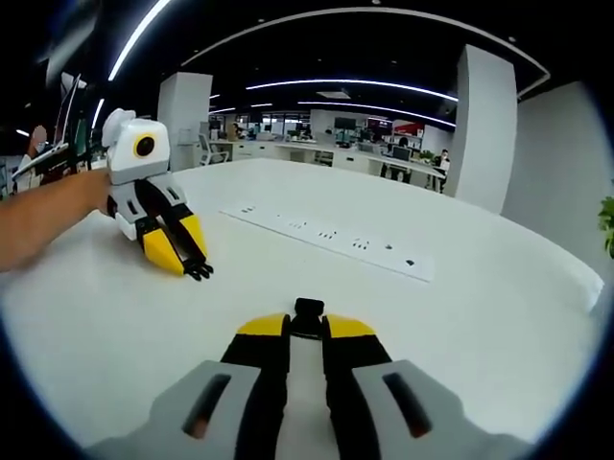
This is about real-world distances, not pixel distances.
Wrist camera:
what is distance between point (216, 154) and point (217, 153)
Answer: 0.03 m
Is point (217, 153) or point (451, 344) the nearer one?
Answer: point (451, 344)
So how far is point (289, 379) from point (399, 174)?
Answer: 4.66 m
